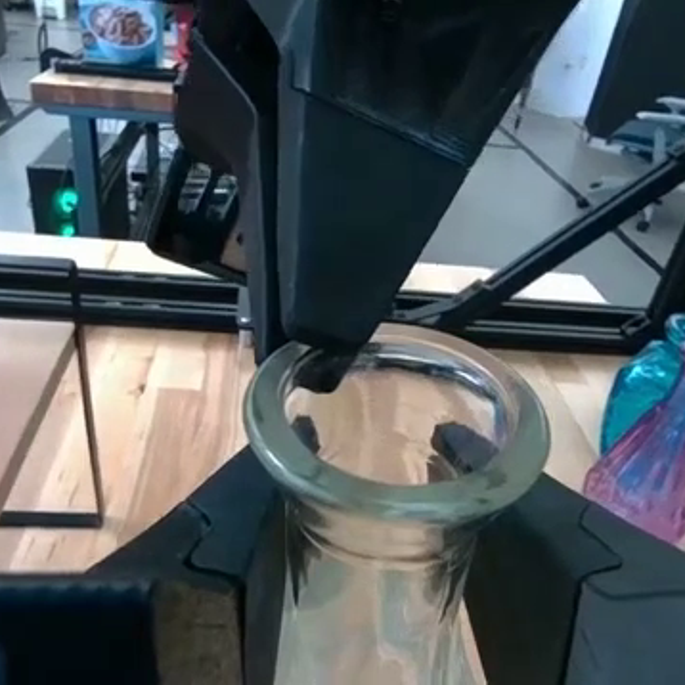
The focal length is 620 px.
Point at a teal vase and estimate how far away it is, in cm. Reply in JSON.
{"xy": [645, 379], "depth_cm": 41.7}
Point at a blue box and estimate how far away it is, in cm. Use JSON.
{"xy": [121, 50], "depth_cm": 157.7}
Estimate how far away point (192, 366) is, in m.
0.535
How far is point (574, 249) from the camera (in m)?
0.556
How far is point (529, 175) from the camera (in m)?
4.083
